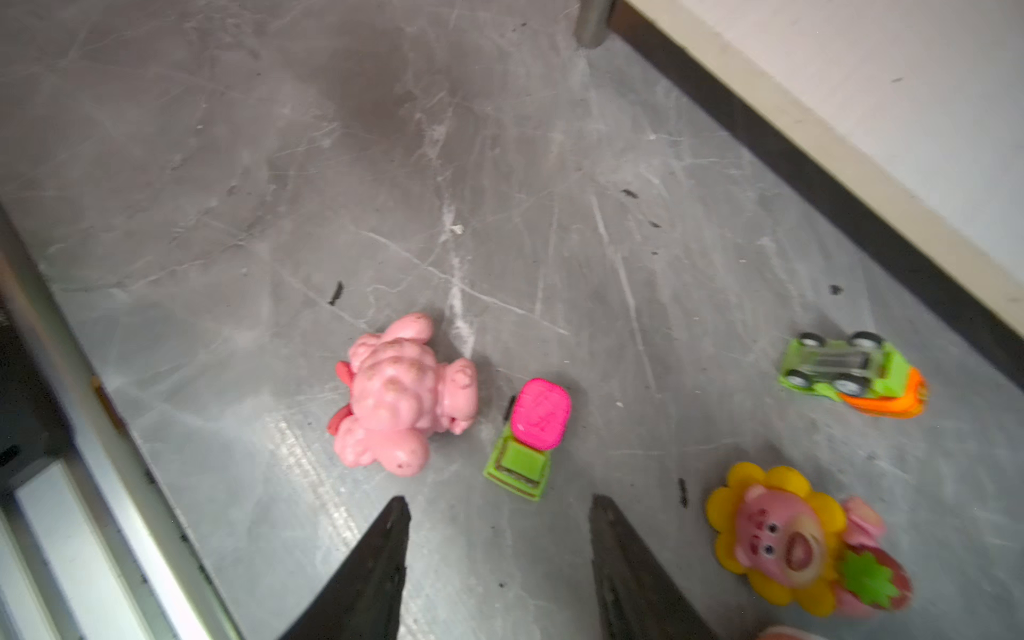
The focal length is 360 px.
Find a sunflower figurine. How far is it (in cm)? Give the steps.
Location: (801, 543)
Edge pixels: (784, 605), (832, 498)
Apparent size = √((832 − 784)² + (605 − 498)²) = 117 px
Actual size ≈ 5.2 cm
Depth = focal length × actual size / apparent size = 360 × 5.2 / 117 = 16.0 cm
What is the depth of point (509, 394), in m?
0.200
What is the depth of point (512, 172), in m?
0.239
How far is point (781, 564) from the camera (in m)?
0.161
